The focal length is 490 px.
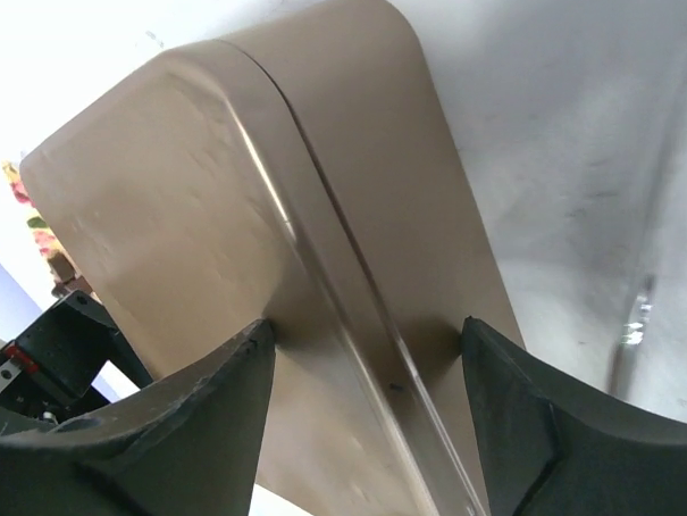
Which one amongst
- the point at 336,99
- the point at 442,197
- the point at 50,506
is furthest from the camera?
the point at 442,197

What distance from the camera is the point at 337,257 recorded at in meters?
0.115

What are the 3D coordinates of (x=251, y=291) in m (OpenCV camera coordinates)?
(-0.025, 0.009, 0.136)

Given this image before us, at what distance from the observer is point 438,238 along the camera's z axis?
140mm

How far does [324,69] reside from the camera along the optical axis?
0.116m

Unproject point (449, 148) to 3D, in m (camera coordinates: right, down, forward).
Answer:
(0.032, -0.033, 0.146)

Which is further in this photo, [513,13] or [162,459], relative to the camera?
[513,13]

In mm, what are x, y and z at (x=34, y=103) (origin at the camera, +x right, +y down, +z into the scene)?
(-212, -106, 350)

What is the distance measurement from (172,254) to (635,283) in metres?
0.140

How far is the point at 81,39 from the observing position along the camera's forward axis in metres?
0.260

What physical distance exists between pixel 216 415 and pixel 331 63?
3.24 inches

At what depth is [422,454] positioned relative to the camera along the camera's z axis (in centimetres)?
13.0

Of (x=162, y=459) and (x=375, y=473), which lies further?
(x=375, y=473)

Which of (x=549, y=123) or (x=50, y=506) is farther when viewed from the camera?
(x=549, y=123)

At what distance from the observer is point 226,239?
130mm

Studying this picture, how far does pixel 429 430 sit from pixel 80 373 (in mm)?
257

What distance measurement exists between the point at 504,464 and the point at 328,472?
3.59 inches

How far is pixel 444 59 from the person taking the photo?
13.6 centimetres

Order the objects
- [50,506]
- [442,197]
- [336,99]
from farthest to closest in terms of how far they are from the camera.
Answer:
[442,197] > [336,99] > [50,506]

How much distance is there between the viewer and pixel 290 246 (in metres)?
0.113

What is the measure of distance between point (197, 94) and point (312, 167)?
0.094 ft

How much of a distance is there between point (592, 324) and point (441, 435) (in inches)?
2.49

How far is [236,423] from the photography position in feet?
0.331
